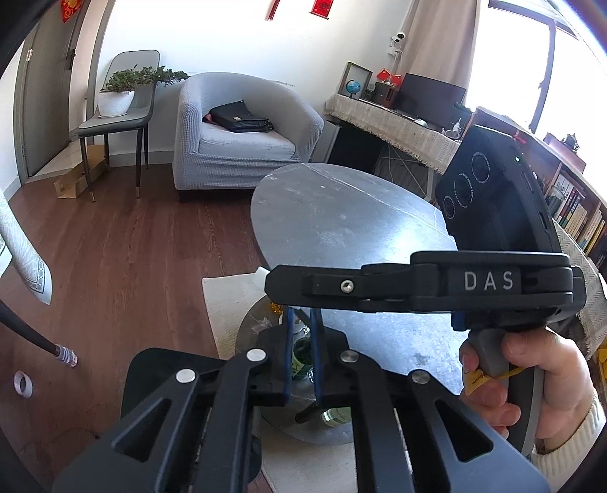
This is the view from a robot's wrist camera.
Locate the grey armchair and estimate the distance from the camera (m).

x=235, y=137, 0.958 meters

Locate a desk and estimate the distance from the camera (m).

x=398, y=121, 1.069 meters

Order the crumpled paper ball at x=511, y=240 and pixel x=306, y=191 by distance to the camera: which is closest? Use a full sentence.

I can't answer that: there isn't a crumpled paper ball in the photo.

Give a pixel on any table, and its distance along the optical axis in m.

x=341, y=227, 0.284 meters

Between pixel x=224, y=298 and pixel x=218, y=403, what's the distance? Use a full sentence.

The 3D distance between pixel x=224, y=298 and pixel x=218, y=403 comes to 0.748 meters.

Along the viewing direction, how far away is pixel x=211, y=79? Use a full sentence.

Measured from the camera, pixel x=211, y=79 is 1.005 meters away.

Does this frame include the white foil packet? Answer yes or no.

No.

